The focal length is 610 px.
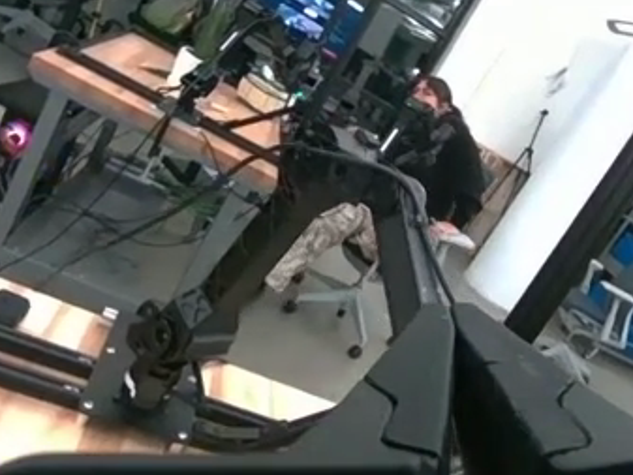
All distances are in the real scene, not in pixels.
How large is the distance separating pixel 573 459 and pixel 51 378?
32.24 inches

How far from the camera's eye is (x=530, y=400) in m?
0.066

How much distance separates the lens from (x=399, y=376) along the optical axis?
7.4 centimetres

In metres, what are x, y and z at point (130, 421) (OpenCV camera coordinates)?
(-0.219, 0.220, 0.763)

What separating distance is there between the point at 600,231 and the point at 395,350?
2.262 ft

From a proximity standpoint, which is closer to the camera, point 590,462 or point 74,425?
point 590,462

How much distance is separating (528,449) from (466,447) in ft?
0.094

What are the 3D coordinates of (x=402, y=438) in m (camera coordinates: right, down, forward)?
(0.009, 0.020, 0.060)

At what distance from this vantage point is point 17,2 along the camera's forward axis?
4095mm

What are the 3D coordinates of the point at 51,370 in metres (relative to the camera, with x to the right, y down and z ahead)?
(-0.322, 0.164, 0.795)

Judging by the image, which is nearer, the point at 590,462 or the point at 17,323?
the point at 590,462

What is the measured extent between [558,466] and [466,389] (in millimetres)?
31

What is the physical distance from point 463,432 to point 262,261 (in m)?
0.597

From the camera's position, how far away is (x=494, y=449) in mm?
72

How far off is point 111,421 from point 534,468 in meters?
0.768

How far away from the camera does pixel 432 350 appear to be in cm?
8.2

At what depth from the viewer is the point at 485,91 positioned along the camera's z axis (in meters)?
4.472

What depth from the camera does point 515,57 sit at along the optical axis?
4390 mm

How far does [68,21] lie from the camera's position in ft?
13.382

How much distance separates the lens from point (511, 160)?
455.3 centimetres
